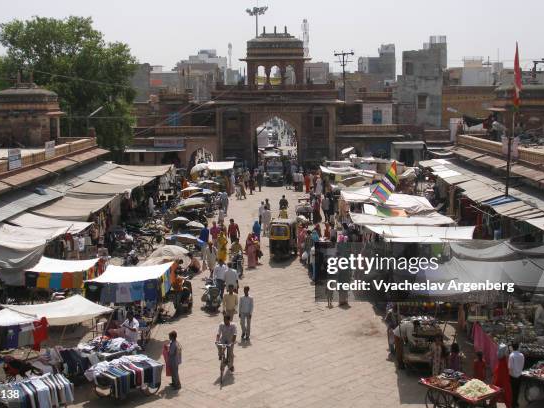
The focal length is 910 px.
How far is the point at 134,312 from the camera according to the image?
16.3 meters

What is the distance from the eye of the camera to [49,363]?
12.7m

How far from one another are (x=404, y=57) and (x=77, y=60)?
22874mm

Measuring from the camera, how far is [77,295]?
14609 millimetres

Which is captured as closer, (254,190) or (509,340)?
(509,340)

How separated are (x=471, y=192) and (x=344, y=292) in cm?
674

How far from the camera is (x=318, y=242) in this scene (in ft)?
68.7

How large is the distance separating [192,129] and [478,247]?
32.7m

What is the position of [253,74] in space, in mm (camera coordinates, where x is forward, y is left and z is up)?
(48866, 991, 6936)

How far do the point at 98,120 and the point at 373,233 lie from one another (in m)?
22.1

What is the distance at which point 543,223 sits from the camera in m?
17.5

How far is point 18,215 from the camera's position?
766 inches

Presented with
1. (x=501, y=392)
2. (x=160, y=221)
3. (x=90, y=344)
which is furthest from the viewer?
(x=160, y=221)

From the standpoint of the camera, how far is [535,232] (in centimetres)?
1920

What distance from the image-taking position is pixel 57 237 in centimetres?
1865

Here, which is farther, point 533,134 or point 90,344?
point 533,134

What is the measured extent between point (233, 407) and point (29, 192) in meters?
11.4

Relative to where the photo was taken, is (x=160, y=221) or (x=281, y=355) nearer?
(x=281, y=355)

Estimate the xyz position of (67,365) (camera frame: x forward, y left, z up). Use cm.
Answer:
(1309, 294, -232)

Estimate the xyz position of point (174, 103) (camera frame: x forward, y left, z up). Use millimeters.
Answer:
(51245, 5482, 5651)

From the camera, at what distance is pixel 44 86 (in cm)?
3819

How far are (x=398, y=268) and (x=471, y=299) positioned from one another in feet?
8.95

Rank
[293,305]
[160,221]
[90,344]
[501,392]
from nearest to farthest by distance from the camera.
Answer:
[501,392], [90,344], [293,305], [160,221]
